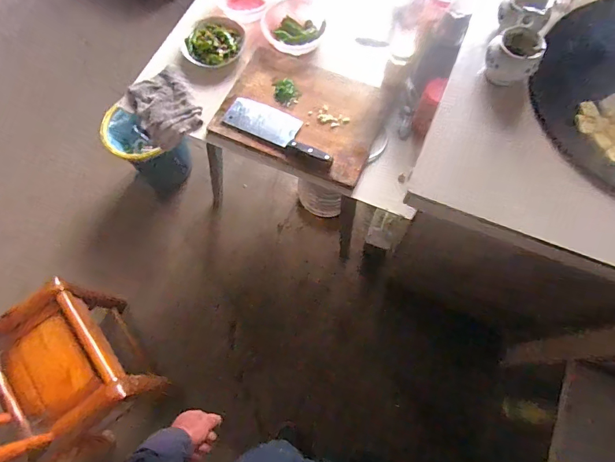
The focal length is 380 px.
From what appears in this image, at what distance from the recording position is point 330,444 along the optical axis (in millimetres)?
1329

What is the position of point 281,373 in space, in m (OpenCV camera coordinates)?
(-0.095, 0.526, 1.412)

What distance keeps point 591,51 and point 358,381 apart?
1.179 meters

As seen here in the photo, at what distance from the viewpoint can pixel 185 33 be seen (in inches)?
42.94

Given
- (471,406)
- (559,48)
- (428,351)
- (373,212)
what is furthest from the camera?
(373,212)

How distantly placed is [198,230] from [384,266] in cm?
78.4

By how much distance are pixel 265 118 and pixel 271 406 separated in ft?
3.220

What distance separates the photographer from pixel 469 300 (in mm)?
1222

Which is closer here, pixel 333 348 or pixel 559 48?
pixel 559 48

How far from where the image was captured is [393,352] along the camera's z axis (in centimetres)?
135.9

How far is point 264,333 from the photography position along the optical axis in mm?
1484

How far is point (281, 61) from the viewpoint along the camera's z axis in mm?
1060

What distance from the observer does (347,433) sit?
133.3 centimetres

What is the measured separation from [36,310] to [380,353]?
43.35 inches

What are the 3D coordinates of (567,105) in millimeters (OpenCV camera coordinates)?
(643, -310, 947)

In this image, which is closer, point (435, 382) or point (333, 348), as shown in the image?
point (435, 382)

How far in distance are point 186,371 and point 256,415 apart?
0.335 meters

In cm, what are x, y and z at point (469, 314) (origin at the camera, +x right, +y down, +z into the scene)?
(51.6, 26.4, 121.9)

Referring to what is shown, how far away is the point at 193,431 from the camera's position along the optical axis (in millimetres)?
619

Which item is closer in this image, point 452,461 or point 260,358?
point 452,461

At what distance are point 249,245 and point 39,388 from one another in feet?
2.709

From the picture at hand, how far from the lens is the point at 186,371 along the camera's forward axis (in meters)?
1.472

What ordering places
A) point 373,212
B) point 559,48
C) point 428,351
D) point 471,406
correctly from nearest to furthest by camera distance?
point 559,48, point 471,406, point 428,351, point 373,212
